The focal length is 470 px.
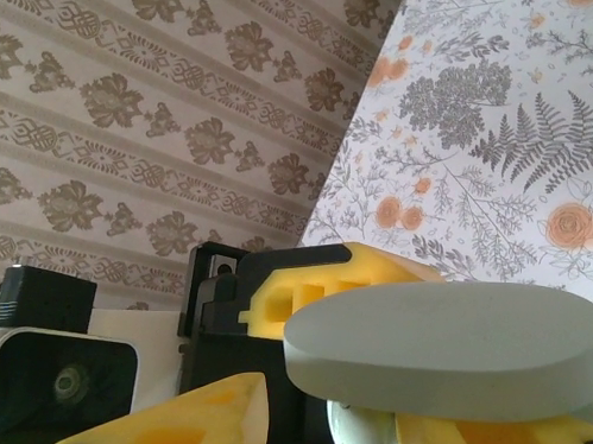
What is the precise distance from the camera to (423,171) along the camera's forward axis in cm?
53.0

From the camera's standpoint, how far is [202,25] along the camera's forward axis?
60.5cm

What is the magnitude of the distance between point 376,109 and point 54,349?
1.885 ft

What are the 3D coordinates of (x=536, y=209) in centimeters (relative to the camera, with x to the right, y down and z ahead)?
(21.8, -1.1, 40.8)

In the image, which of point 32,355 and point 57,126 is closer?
point 32,355

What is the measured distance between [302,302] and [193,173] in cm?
55.5

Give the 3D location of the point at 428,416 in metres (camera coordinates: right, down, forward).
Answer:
(0.020, 0.030, 0.070)

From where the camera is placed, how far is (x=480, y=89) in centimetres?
49.4

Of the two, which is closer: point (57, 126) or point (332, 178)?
point (57, 126)

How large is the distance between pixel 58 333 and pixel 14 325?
0.045 feet

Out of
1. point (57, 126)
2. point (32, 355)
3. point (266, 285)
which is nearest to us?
point (32, 355)

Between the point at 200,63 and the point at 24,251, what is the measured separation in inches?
12.68

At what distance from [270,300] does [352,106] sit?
659 millimetres

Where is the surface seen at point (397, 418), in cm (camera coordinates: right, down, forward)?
(1.9, 3.8, 8.8)

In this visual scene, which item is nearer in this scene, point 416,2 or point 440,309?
point 440,309

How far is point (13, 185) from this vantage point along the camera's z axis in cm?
56.0

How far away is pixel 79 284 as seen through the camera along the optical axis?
0.436ft

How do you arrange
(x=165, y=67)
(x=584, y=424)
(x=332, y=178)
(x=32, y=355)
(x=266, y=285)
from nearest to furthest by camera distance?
(x=584, y=424) < (x=32, y=355) < (x=266, y=285) < (x=165, y=67) < (x=332, y=178)

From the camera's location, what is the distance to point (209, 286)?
153 millimetres

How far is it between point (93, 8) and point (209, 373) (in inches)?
21.02

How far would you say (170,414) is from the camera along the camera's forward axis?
7.5cm

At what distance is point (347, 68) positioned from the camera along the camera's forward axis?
72.5 centimetres

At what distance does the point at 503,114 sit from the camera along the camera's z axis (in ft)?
1.519
